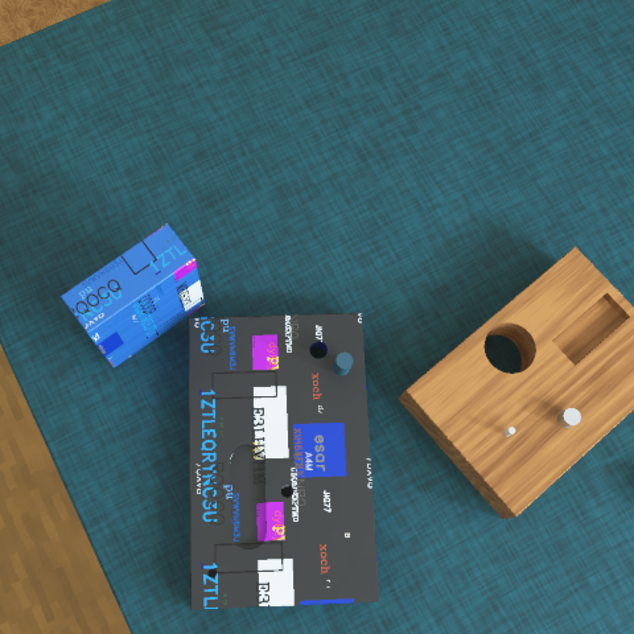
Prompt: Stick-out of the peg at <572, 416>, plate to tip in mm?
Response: Around 13 millimeters

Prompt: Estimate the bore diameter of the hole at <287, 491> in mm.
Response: Around 8 millimeters

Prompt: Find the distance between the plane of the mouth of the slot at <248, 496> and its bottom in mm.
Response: Around 4 millimeters

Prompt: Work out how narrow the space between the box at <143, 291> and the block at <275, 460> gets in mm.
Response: Around 7 millimeters

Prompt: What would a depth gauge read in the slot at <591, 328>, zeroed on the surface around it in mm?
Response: Around 9 millimeters

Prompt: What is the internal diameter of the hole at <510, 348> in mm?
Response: Around 36 millimeters

